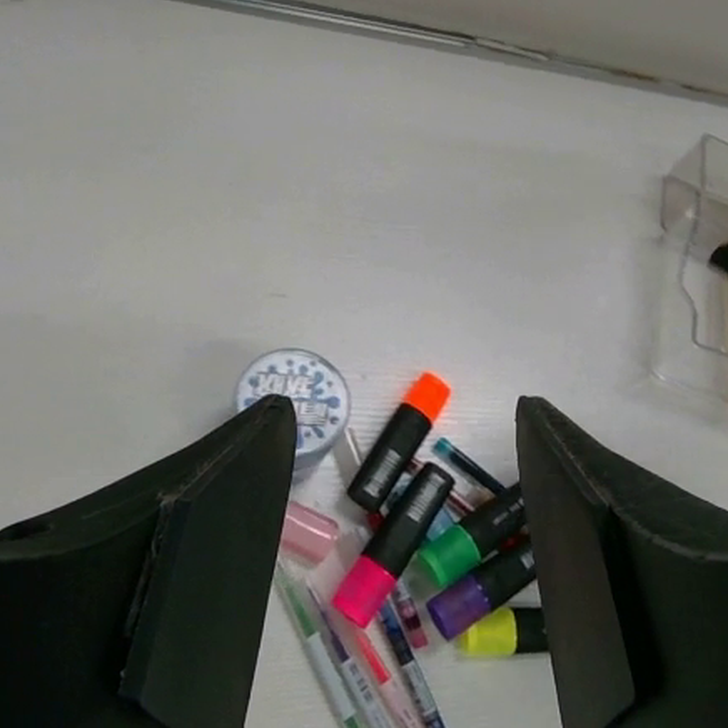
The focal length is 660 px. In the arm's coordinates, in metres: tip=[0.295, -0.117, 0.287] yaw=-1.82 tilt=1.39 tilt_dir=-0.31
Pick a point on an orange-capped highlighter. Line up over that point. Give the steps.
Orange-capped highlighter: at (408, 428)
Where the gripper would land: (270, 575)
Error right in the image ≈ 0.076 m
Error up in the image ≈ 0.092 m
Image right, in the arm's axes = (cos(yaw), sin(yaw)) = (cos(-1.82), sin(-1.82)) = (-0.247, -0.969)
Image up, in the arm's axes = (-sin(yaw), cos(yaw)) = (0.969, -0.247)
Move = error right * image right + error up * image up = 0.076 * (-0.247, -0.969) + 0.092 * (0.969, -0.247) = (0.070, -0.096) m
Target = tip + move = (0.295, -0.117) + (0.070, -0.096) = (0.365, -0.213) m
Distance to move = sqrt(0.070^2 + (-0.096)^2) = 0.119 m
Lined up before the move (within 0.02 m)? 0.119 >= 0.02, so no
